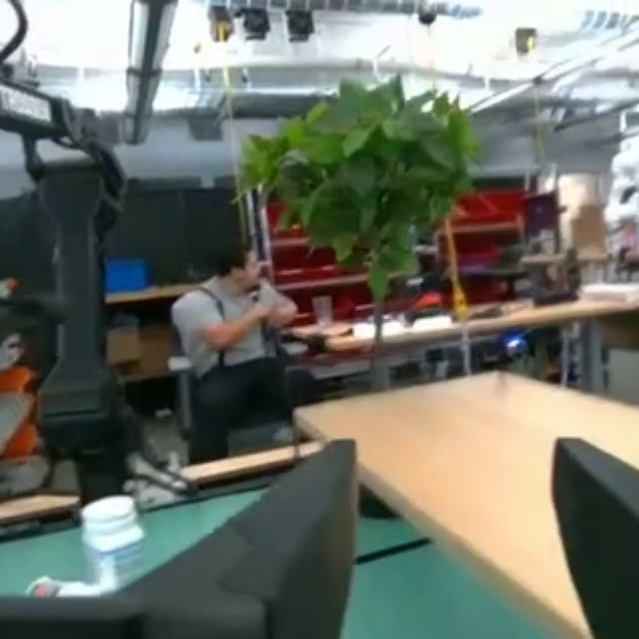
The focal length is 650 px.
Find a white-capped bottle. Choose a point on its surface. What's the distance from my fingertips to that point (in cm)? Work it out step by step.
Where the fingertips would meet: at (454, 461), depth ~ 10.9 cm
White-capped bottle: at (111, 515), depth ~ 51.0 cm
Forward = object depth - fingertip depth = 51.0 - 10.9 = 40.1 cm
Right of the fingertips ~ -23.2 cm
Down from the fingertips ~ 11.2 cm
Distance = sqrt(forward**2 + right**2 + down**2) = sqrt(40.1**2 + (-23.2)**2 + 11.2**2) = 47.7 cm
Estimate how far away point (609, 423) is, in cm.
41.4
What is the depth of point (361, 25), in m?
4.12
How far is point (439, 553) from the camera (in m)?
0.57
